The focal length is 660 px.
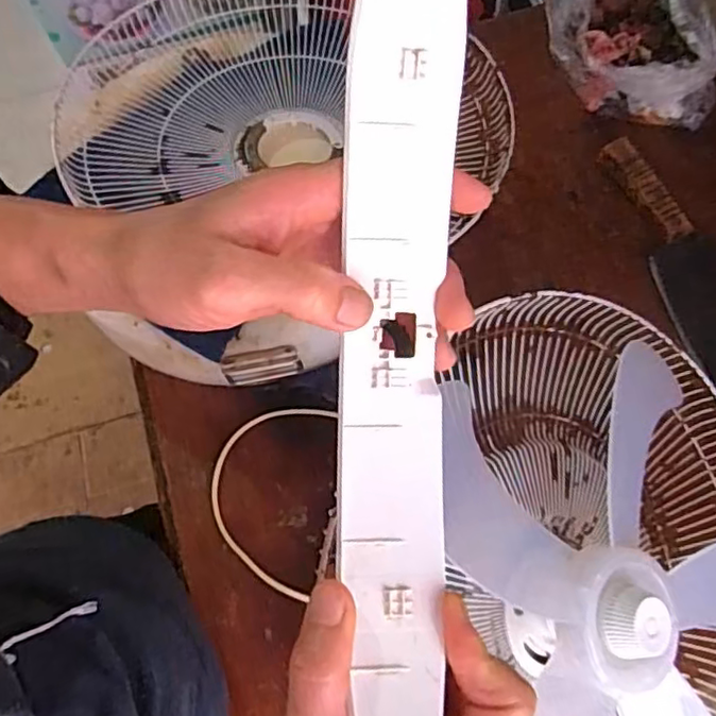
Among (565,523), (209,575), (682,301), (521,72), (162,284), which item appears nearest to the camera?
(162,284)

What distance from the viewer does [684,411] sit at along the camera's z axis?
55.9 centimetres

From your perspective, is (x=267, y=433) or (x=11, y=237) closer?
(x=11, y=237)

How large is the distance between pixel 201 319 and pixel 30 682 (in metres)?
0.249

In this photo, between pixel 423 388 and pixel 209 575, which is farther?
pixel 209 575

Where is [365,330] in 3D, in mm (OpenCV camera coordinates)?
(4, -12, 284)

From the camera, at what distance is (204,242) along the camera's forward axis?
0.831ft

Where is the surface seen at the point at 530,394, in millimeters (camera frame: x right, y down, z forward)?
(134, 28, 505)

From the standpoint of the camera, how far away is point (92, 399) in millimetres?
1440

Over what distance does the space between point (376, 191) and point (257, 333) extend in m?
0.369

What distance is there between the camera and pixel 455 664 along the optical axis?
0.261 metres

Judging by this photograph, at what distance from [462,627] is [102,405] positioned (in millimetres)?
1310

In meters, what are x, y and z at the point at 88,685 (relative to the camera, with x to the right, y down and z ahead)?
(-0.153, 0.186, 0.394)

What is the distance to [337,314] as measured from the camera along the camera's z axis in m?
0.266

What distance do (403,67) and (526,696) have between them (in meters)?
0.245

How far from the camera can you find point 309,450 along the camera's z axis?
0.667 metres

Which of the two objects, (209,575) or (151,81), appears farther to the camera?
(151,81)

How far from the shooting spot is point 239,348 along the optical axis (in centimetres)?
62.3

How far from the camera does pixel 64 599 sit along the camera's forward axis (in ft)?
1.402

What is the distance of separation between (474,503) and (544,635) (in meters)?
0.108

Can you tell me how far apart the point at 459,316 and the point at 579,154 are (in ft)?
1.865

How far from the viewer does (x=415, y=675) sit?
0.262m

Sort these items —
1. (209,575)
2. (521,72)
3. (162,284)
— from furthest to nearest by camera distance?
(521,72)
(209,575)
(162,284)
